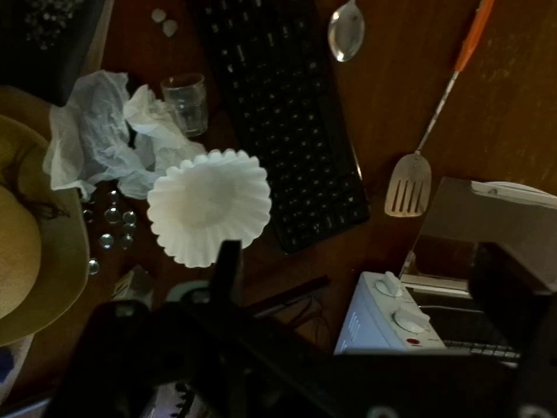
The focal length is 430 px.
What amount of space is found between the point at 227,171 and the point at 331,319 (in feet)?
1.058

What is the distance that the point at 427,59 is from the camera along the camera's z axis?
552 mm

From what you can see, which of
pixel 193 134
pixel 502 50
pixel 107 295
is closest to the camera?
pixel 193 134

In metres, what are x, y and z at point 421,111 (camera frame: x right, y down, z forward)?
(0.194, -0.132, 0.580)

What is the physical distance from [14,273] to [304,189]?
361 millimetres

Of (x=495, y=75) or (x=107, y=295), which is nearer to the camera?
(x=495, y=75)

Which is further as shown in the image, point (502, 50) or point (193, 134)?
point (502, 50)

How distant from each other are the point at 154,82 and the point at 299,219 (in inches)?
10.20

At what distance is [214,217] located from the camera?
0.578m

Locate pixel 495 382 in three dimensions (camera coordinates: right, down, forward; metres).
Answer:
(0.044, 0.035, 0.087)

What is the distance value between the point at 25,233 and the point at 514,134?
0.659m

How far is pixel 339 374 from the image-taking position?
79 mm

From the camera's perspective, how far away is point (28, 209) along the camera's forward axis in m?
0.524

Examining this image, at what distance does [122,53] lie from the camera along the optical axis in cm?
49.9

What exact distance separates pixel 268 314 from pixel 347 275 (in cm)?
13.9

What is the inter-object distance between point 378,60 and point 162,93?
0.891 ft

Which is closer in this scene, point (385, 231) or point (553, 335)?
point (553, 335)

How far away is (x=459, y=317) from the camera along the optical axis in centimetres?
68.4

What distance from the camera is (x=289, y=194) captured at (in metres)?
0.578

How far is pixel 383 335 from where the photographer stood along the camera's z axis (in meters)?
0.534

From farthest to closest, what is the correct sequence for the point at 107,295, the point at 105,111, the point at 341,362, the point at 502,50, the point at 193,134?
the point at 107,295 → the point at 502,50 → the point at 193,134 → the point at 105,111 → the point at 341,362

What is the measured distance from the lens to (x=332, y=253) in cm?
65.5

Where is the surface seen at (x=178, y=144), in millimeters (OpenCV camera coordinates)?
(-120, -77, 508)
